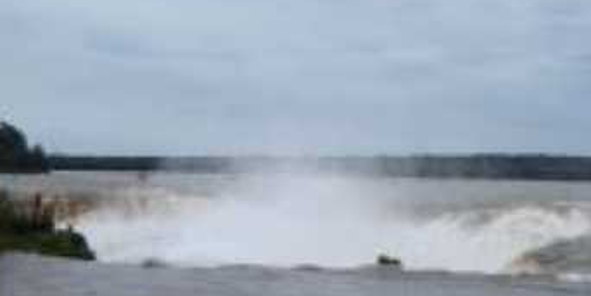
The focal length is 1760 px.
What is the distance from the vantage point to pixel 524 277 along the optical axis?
71.8 m

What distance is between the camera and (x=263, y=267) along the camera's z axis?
77905 millimetres

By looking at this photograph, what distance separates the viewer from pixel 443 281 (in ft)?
223

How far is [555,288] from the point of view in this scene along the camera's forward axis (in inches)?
2481

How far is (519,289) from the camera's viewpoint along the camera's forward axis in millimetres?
61769

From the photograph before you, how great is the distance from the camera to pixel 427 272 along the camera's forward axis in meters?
76.2

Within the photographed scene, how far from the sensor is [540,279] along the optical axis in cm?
7000
